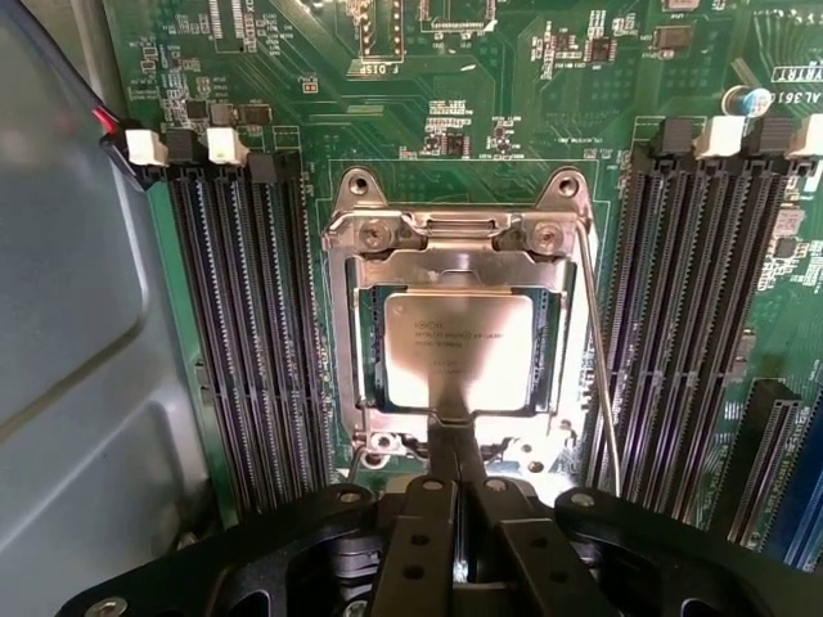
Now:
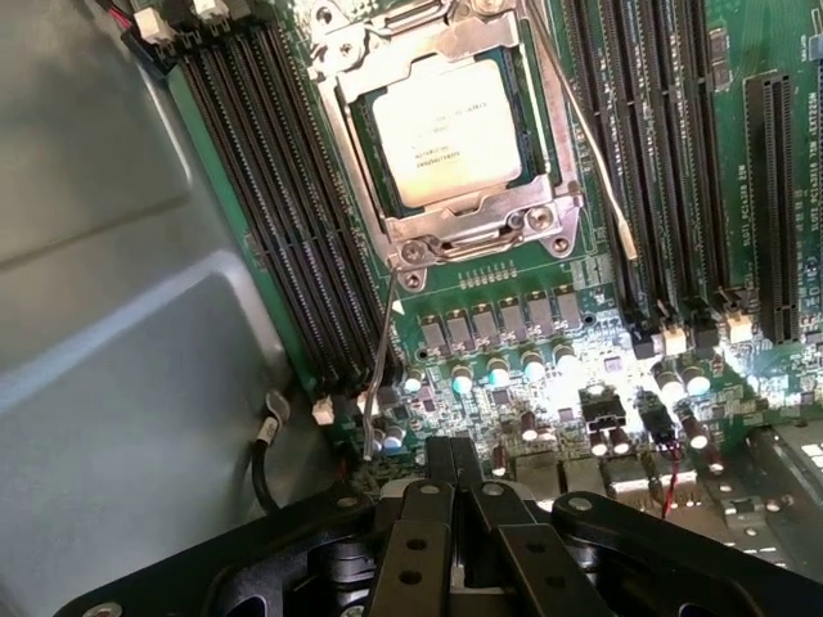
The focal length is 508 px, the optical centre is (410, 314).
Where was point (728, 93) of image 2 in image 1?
[737, 385]
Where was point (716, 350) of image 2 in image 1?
hidden
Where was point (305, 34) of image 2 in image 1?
[329, 194]
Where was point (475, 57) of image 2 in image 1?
[512, 289]
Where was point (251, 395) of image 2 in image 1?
[162, 546]
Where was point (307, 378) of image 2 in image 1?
[228, 511]
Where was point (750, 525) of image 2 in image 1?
out of view
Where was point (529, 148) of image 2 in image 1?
[536, 380]
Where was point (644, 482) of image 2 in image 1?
out of view
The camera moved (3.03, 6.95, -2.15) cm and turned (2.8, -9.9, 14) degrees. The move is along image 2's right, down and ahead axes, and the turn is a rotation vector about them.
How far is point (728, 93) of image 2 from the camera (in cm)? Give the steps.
In image 1: (737, 385)
Lens distortion: small
With the camera's turn undone = (737, 385) rotated by (-2.8, 9.9, -14) degrees = (892, 317)
Parallax in y = 317 - 93 = 224 px
Pixels from centre = 317 - 314 = 3 px
Depth = (focal length · move down - pixels from centre · move ahead) / parallax = (508 · 6.95 - 3 · (-2.15)) / 224 = (3530.6 - (-6.45)) / 224 = 3537.05 / 224 = 15.8 cm
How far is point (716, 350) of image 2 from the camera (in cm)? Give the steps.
In image 1: hidden, so can't triangulate
Depth by eye ≈ 18.9 cm
